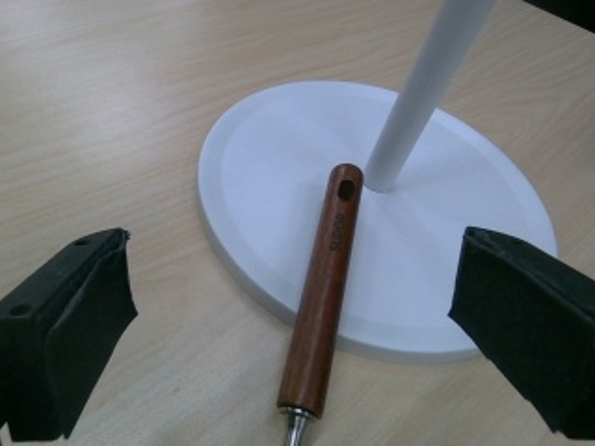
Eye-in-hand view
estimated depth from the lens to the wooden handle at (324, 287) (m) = 0.173
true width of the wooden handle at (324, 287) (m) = 0.017
